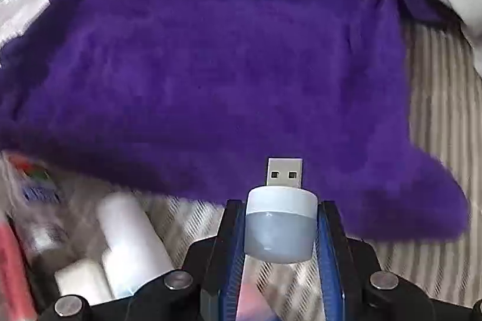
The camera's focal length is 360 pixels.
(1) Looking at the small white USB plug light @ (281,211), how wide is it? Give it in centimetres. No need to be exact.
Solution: 2 centimeters or so.
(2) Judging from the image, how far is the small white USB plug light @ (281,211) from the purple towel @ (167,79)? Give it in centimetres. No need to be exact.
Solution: I'd say 19 centimeters.
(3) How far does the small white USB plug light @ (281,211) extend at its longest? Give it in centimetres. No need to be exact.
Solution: Roughly 4 centimeters at its longest.
